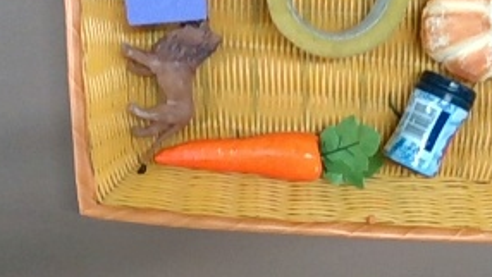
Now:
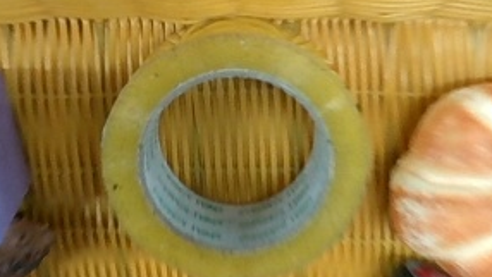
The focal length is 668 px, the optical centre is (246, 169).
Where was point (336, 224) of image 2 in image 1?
[391, 24]
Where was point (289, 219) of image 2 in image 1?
[363, 27]
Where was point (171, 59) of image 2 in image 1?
out of view
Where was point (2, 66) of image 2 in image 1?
out of view
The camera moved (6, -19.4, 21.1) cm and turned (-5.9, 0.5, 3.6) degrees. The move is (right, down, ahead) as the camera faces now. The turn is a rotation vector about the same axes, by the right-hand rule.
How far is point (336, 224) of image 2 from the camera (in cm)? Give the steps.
Match in image 1: (391, 24)
Lens distortion: small
With the camera's turn undone = (391, 24) rotated by (5.9, -0.5, -3.6) degrees = (377, -59)
Disparity in y = -59 - 224 = -283 px
Pixels from centre = -59 - 169 = -228 px
Depth = (focal length * move down - pixels from centre * move ahead) / disparity = (668 * (-19.4) - (-228) * 21.1) / (-283) = (-12959.2 - (-4810.8)) / (-283) = -8148.4 / (-283) = 28.8 cm
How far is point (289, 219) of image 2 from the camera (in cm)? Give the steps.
Match in image 1: (363, 27)
Lens distortion: small
With the camera's turn undone = (363, 27) rotated by (5.9, -0.5, -3.6) degrees = (349, -54)
Disparity in y = -54 - 219 = -273 px
Pixels from centre = -54 - 169 = -223 px
Depth = (focal length * move down - pixels from centre * move ahead) / disparity = (668 * (-19.4) - (-223) * 21.1) / (-273) = (-12959.2 - (-4705.3)) / (-273) = -8253.9 / (-273) = 30.2 cm
